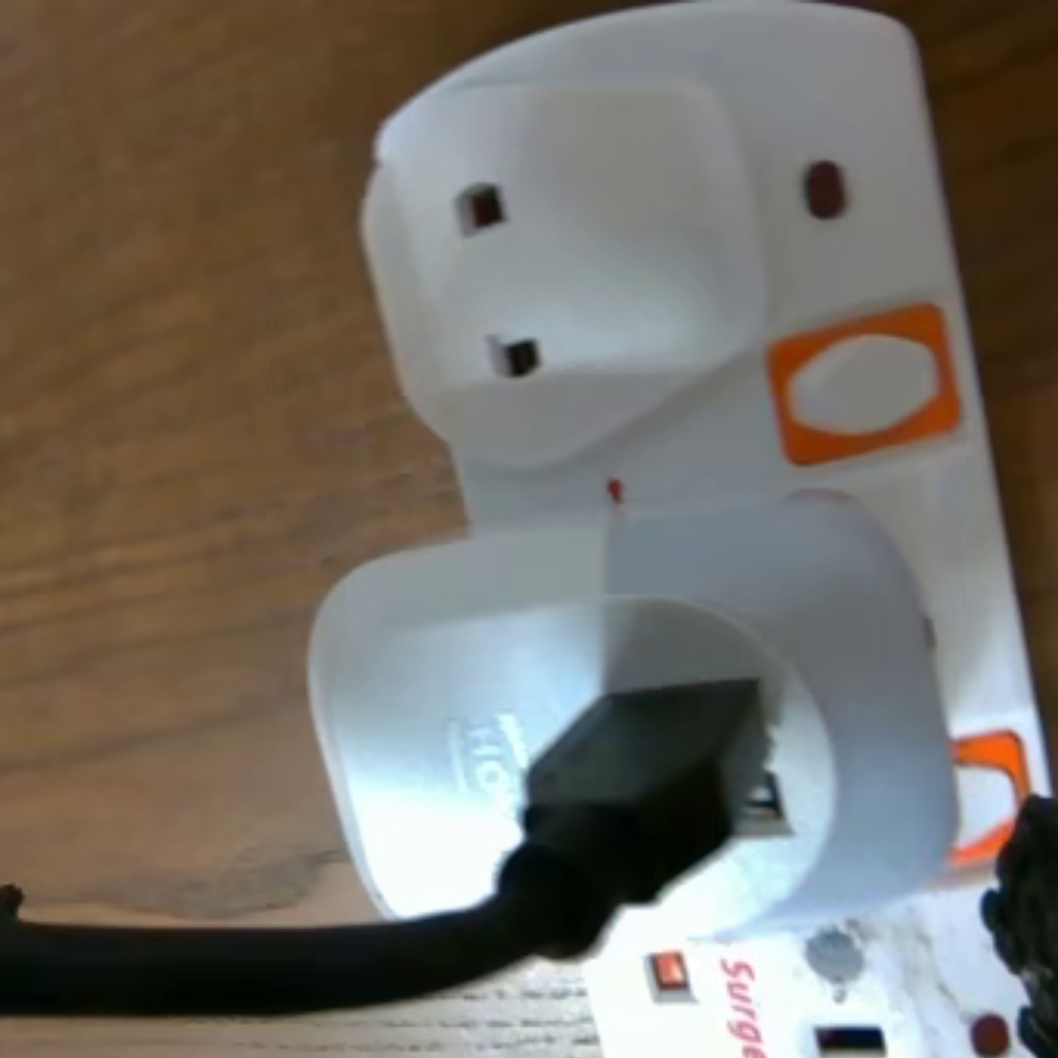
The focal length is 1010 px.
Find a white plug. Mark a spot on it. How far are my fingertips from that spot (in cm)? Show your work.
Where the fingertips would meet: pixel (452, 920), depth ≈ 9.5 cm
White plug: pixel (558, 215), depth ≈ 12.3 cm
Ahead = object depth − fingertip depth = 12.3 − 9.5 = 2.8 cm
Right of the fingertips ≈ 1.3 cm
Down from the fingertips ≈ -7.6 cm
Straight-line distance = √(ahead² + right² + down²) = √(2.8² + 1.3² + (-7.6)²) = 8.2 cm
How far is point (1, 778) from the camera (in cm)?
21.2
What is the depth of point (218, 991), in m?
0.054
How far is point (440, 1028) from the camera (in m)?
0.188
